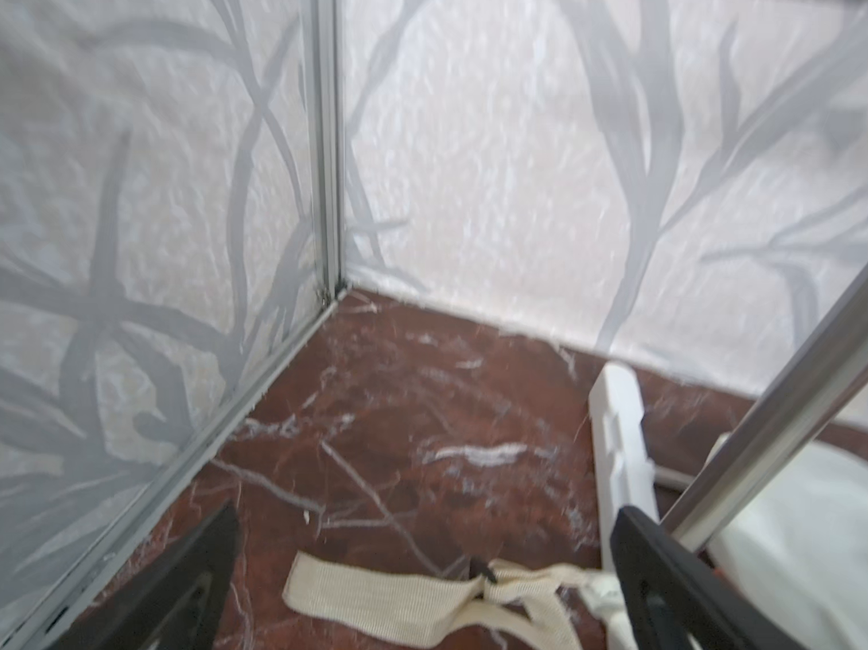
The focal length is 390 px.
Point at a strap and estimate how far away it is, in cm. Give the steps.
Pixel: (409, 609)
Edges: (282, 596), (566, 608)
Size in pixels = √((566 − 282)² + (608 − 596)²) = 284 px
Physical size ≈ 18.3 cm
Depth = focal length × physical size ÷ size in pixels = 390 × 18.3 ÷ 284 = 25.1 cm
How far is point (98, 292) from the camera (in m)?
0.268
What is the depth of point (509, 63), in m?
0.392
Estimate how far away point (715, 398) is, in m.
0.443
